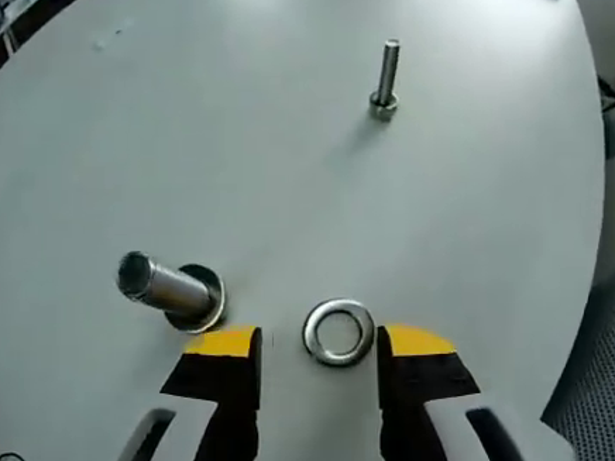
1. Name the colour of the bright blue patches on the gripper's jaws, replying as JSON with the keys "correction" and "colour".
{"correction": "The patches on the jaws are not blue.", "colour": "yellow"}
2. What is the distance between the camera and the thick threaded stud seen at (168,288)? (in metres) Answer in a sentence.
From the lens, the thick threaded stud seen at (168,288) is about 0.108 metres away.
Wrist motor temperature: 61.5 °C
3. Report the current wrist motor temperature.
The wrist motor temperature is 61.5 °C.
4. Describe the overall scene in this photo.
A gripper with two dark jaws is held over a pale, rounded table. A metal ring lies between the jaws, a thick metal pin with a wide round base is to the left, and a thin screw stands farther back. The table's edge curves away on the right, next to a dark, mesh-like surface.
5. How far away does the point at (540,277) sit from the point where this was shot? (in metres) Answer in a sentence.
Seen from the camera, the point at (540,277) lies at a depth of 0.143 metres.
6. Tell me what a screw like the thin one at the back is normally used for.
It is normally used to fasten parts together.
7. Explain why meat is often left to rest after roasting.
Resting helps the meat keep more of its juices when it is cut.
